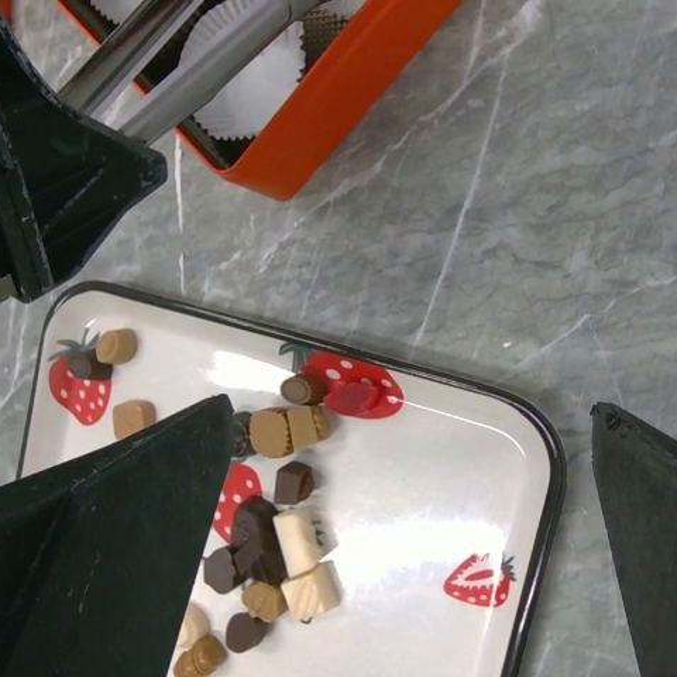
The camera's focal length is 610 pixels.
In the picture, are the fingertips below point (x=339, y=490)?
No.
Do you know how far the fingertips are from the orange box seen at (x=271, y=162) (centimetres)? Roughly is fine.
~23 cm.
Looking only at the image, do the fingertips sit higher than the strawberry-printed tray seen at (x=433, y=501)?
Yes.
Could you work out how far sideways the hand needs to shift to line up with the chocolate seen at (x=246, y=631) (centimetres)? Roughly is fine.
Left: 11 cm.
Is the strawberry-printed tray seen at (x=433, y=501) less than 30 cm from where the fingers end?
Yes.
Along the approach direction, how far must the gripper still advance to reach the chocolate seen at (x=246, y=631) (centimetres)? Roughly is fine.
~2 cm.
